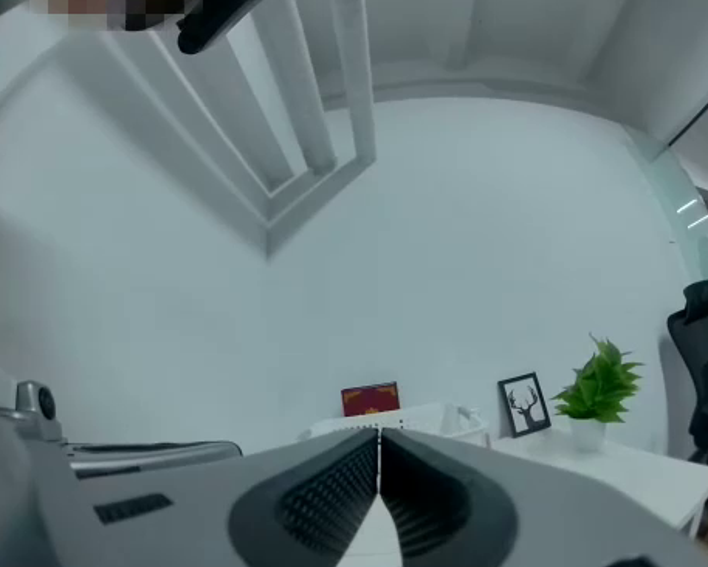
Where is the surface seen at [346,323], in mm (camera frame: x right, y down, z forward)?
(-28, 138, 816)

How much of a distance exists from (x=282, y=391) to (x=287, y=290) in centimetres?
37.5

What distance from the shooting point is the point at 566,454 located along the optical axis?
344 mm

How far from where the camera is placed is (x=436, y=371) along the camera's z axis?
0.712m

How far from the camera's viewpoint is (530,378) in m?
0.627

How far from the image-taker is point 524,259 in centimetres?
78.2

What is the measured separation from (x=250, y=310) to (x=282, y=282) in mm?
193

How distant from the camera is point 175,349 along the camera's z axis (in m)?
0.428

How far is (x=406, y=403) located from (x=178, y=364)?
2.144ft

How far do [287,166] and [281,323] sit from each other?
698 mm

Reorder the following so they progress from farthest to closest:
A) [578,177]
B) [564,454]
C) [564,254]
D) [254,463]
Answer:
[578,177] → [564,254] → [564,454] → [254,463]

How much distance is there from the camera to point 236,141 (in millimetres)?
811

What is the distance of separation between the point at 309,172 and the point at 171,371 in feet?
3.196

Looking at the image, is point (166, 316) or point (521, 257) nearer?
point (166, 316)

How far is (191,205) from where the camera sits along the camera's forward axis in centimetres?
55.9

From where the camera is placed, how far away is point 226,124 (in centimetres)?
74.5

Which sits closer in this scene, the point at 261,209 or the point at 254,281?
the point at 254,281

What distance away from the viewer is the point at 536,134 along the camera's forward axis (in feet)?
3.240

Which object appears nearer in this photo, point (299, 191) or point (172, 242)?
point (172, 242)

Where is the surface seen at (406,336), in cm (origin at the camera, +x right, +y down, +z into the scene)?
(17.8, 18.1, 76.5)

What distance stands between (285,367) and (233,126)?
919mm

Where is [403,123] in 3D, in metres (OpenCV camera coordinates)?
(0.237, -0.843, 1.107)

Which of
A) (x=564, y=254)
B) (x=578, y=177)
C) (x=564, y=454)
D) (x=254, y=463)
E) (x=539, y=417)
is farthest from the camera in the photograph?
(x=578, y=177)
